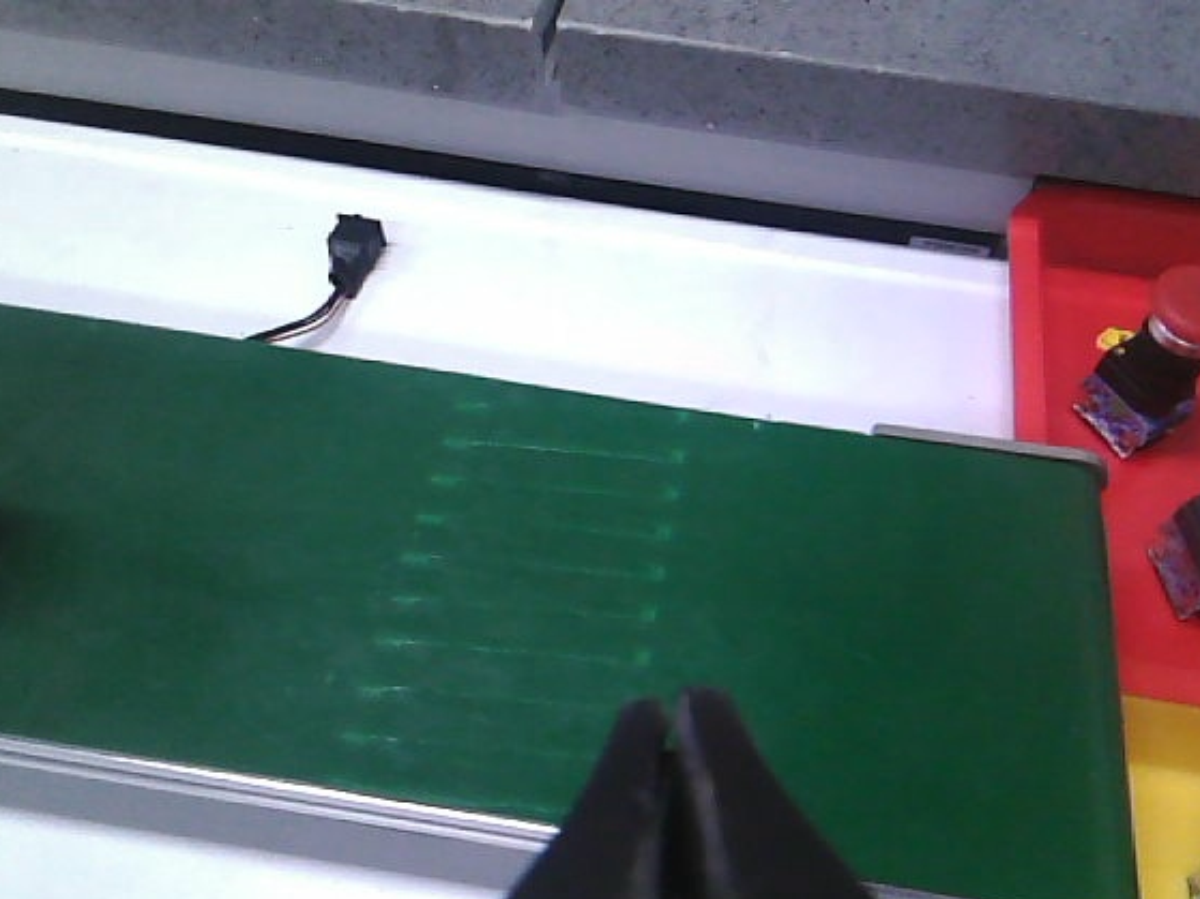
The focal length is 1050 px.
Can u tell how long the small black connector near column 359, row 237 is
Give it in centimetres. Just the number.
3.4

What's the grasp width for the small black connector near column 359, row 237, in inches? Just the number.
0.9

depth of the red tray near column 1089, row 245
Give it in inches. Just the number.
19.3

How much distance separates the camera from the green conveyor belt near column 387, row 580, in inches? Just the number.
12.6

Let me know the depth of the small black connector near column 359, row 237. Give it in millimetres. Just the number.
484

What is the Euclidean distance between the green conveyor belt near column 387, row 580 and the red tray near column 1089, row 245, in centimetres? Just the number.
35.7

